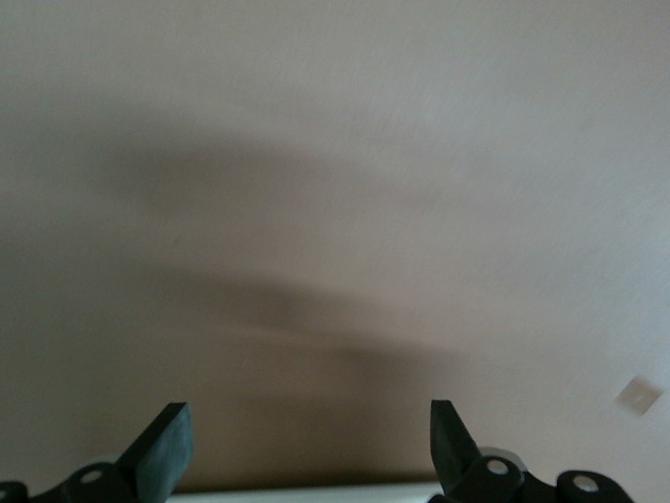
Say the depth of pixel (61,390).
9.6 inches.

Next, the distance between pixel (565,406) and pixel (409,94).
9.3 inches.

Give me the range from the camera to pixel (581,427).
11.4 inches.

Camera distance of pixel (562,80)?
8.6 inches.

